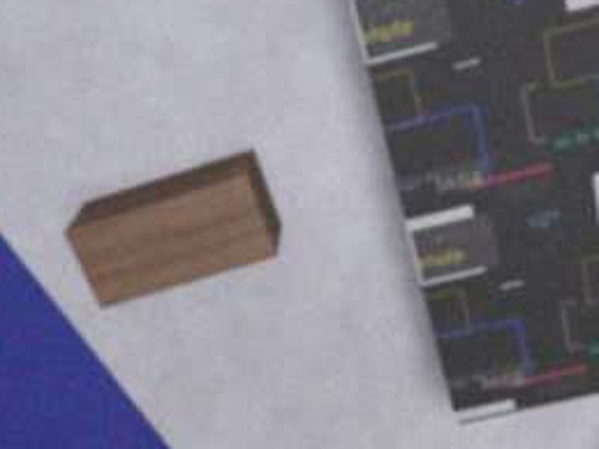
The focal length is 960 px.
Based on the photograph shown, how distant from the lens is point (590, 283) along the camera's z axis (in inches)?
14.87

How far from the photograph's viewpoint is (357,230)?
0.411m

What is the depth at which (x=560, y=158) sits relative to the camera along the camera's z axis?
360 mm

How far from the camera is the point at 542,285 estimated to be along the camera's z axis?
37.9cm

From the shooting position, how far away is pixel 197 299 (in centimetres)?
42.6

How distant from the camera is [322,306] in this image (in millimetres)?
425

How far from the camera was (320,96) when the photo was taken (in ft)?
1.281

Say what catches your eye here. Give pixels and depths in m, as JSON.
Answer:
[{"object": "block", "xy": [176, 230], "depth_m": 0.376}]
